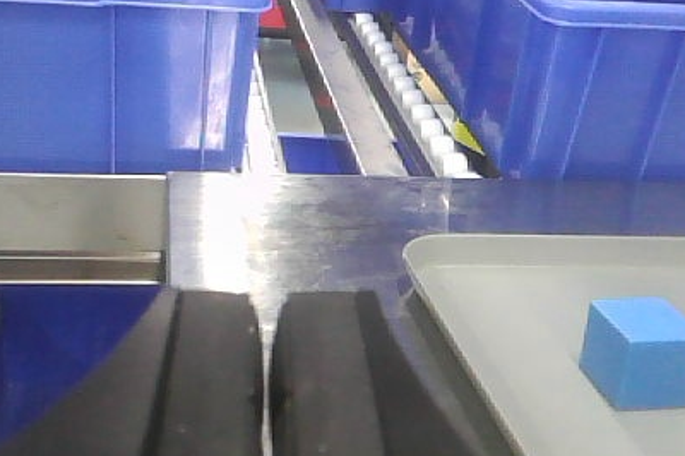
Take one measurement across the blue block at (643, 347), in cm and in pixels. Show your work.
Physical size ≈ 5.0 cm
Opposite edges: (643, 297), (643, 410)
Size in pixels = 410 − 297 = 113 px
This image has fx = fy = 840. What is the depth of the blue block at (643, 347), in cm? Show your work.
Distance from the camera = focal length × physical size / size in pixels = 840 × 5.0 / 113 = 37.2 cm
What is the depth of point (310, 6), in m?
1.013
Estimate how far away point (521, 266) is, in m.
0.489
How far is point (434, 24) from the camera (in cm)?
88.9
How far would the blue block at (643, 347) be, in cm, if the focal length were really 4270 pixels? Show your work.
Distance from the camera = focal length × physical size / size in pixels = 4270 × 5.0 / 113 = 188.9 cm
